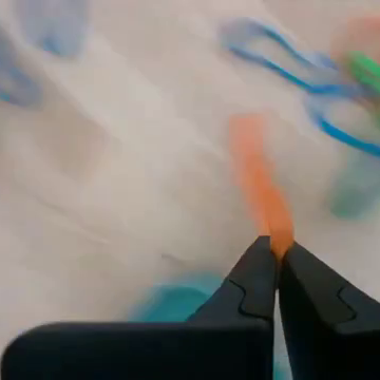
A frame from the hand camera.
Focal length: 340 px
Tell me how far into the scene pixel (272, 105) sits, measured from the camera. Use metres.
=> Roughly 0.230 metres
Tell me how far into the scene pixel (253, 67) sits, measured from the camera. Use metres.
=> Roughly 0.231 metres
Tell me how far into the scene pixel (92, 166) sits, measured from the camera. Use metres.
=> Roughly 0.265 metres
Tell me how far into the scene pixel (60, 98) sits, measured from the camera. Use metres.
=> Roughly 0.268 metres
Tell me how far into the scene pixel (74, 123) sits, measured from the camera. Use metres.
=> Roughly 0.266 metres
